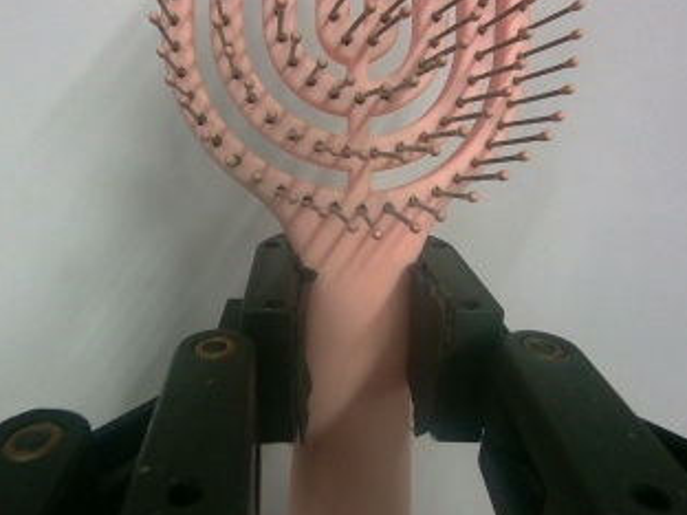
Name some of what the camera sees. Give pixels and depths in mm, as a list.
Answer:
- pink handle (353,324): 91 mm

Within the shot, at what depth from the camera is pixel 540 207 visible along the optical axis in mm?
170

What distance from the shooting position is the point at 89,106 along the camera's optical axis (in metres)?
0.17

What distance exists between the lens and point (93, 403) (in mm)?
146

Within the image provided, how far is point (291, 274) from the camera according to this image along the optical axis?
3.42 inches

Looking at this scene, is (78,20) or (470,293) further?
(78,20)

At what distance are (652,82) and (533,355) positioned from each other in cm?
16.1

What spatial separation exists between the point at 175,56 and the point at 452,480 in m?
0.14

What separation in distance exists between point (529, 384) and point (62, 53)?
0.627 ft

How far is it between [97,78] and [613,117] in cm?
18.8

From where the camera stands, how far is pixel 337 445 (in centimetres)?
8.8

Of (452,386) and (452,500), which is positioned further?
(452,500)

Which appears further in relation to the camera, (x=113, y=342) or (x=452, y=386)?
(x=113, y=342)

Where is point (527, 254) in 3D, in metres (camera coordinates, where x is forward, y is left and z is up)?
(0.167, -0.062, 0.001)

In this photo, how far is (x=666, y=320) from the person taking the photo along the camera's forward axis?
0.543 feet

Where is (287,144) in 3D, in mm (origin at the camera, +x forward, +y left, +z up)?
(84, 10, 20)

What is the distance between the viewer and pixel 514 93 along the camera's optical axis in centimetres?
8.5

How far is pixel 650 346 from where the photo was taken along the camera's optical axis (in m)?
0.16
